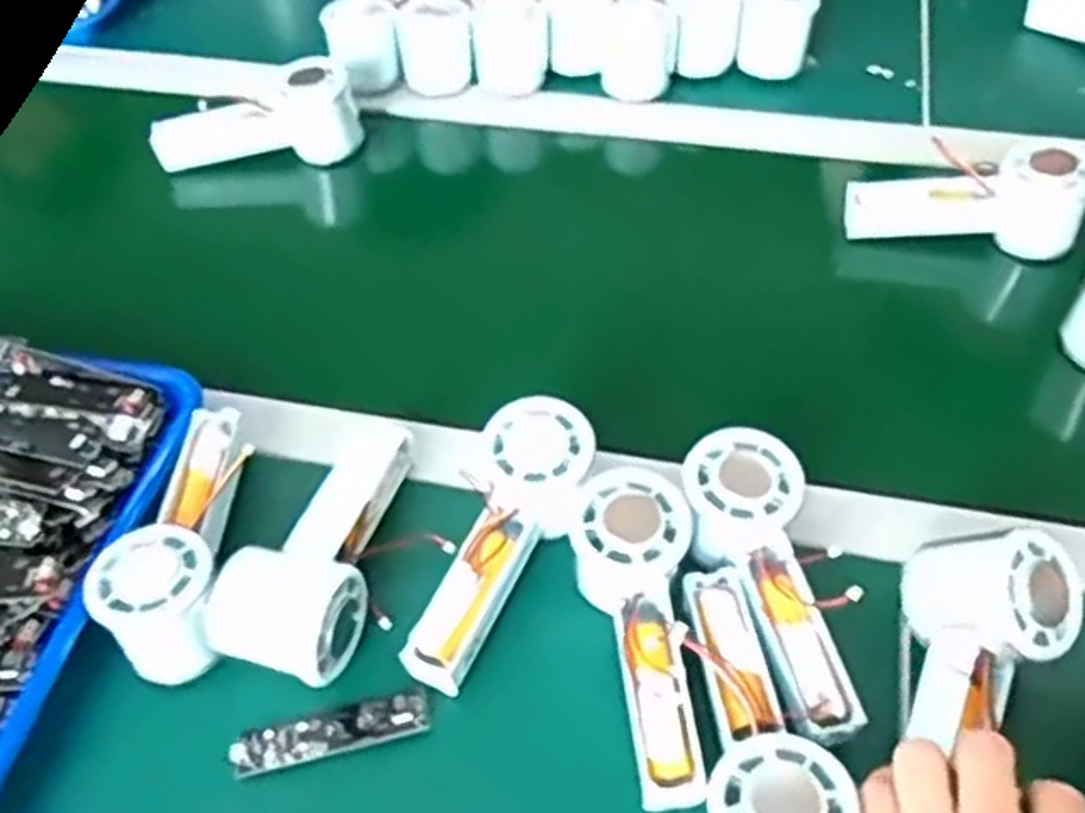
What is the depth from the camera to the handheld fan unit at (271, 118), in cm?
77.7
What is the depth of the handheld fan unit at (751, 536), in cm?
49.9
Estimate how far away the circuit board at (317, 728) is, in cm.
48.9
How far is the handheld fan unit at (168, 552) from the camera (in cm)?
53.6
